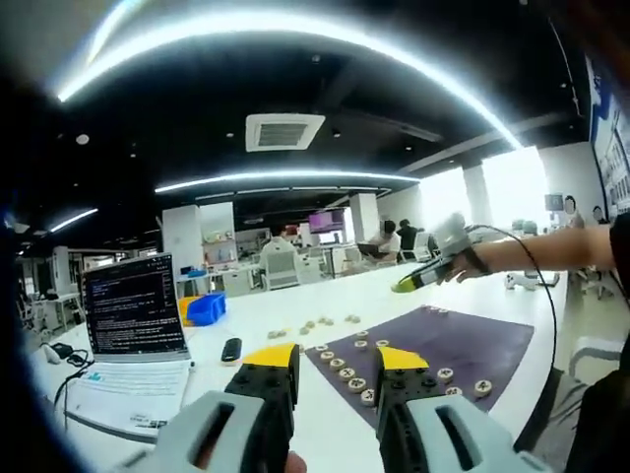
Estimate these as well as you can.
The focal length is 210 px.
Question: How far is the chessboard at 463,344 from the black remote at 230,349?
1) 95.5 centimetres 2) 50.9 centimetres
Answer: 2

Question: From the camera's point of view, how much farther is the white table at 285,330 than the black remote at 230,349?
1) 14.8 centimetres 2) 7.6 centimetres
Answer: 1

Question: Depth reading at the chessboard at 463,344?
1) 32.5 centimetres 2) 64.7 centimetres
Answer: 1

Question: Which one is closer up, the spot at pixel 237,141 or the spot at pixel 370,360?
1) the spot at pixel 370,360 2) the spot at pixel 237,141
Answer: 1

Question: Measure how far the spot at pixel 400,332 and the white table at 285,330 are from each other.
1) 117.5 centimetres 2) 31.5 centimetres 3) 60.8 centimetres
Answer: 2

